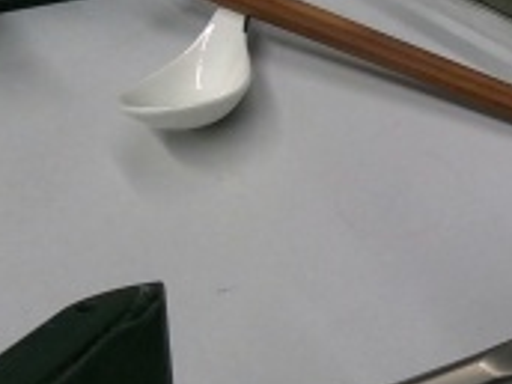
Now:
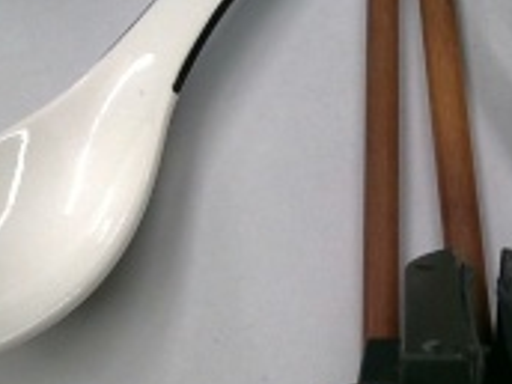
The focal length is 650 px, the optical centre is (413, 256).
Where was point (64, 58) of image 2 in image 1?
[170, 57]
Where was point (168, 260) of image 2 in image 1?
[264, 103]
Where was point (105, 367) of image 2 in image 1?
[253, 141]
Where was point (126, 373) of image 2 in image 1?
[264, 140]
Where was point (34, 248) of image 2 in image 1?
[206, 96]
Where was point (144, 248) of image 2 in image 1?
[250, 103]
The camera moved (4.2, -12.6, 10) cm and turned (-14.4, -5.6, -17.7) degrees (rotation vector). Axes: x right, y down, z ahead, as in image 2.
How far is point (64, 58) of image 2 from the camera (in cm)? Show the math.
In image 1: (170, 57)
Lens distortion: small
Corrected for the turn = (170, 57) rotated by (14.4, 5.6, 17.7) degrees = (318, -195)
Shift in x = 318 - 64 = 254 px
Pixels from centre = 318 - 413 = -95 px
Depth = (focal length · move right - pixels from centre · move ahead) / shift = (650 · 4.2 - (-95) · 10) / 254 = (2730 - (-950)) / 254 = 3680 / 254 = 14.5 cm
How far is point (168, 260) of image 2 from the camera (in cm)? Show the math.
In image 1: (264, 103)
Lens distortion: small
Corrected for the turn = (264, 103) rotated by (14.4, 5.6, 17.7) degrees = (401, -112)
Shift in y = -112 - 260 = -372 px
Pixels from centre = -112 - 256 = -368 px
Depth = (focal length · move down - pixels from centre · move ahead) / shift = (650 · (-12.6) - (-368) · 10) / (-372) = (-8190 - (-3680)) / (-372) = -4510 / (-372) = 12.1 cm
